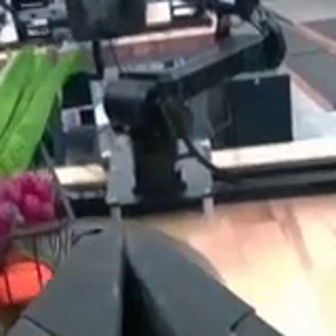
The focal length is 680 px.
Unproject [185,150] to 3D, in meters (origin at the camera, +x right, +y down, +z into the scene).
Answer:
(0.018, -0.022, 0.842)

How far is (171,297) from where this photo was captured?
82mm

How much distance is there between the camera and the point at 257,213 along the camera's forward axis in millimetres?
786

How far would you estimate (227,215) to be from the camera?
785mm

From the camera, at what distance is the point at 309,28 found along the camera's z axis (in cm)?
497.2

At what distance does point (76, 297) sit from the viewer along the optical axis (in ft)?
0.256

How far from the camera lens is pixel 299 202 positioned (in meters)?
0.802

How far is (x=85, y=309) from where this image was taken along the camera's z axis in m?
0.075

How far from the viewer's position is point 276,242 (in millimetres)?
706

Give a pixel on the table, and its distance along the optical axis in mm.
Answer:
(307,269), 641 mm
